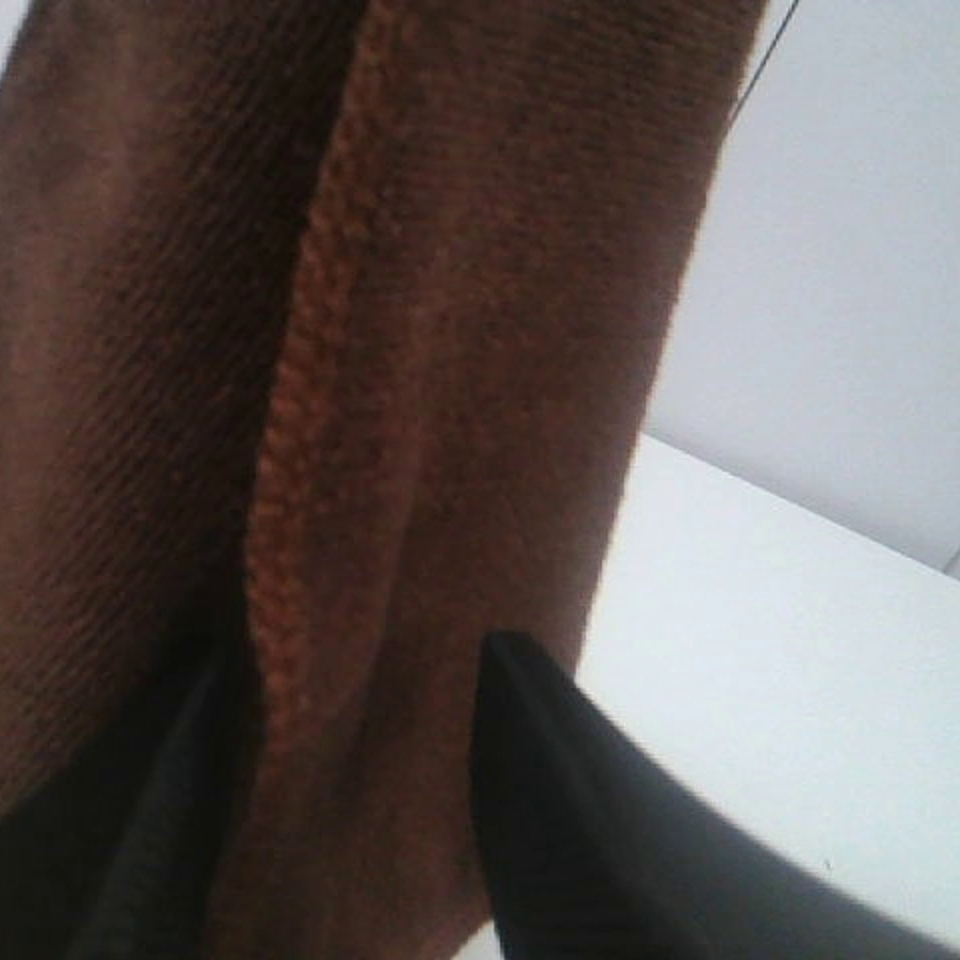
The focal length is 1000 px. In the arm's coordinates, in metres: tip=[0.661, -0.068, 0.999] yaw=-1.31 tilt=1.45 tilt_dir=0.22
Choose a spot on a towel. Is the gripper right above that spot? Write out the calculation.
Towel: pixel (317, 401)
Going straight down, the gripper lands at: (356, 705)
Offset right in the picture ≈ -0.020 m
Offset up in the picture ≈ -0.007 m (measured parallel to the ground, though from here the point appears above the landing spot)
Picture right, in the arm's axes = (cos(yaw), sin(yaw)) = (cos(-1.31), sin(-1.31)) = (0.258, -0.966)
Picture up, in the arm's axes = (-sin(yaw), cos(yaw)) = (0.966, 0.258)
Move = offset right · picture right + offset up · picture up = -0.020 · (0.258, -0.966) + (-0.007) · (0.966, 0.258) = (-0.012, 0.018) m
Goal = tip + move = (0.661, -0.068) + (-0.012, 0.018) = (0.649, -0.050) m
Distance to move = √((-0.012)² + 0.018²) = 0.022 m
Lined up (within 0.02 m)? 0.022 ≥ 0.02, so no
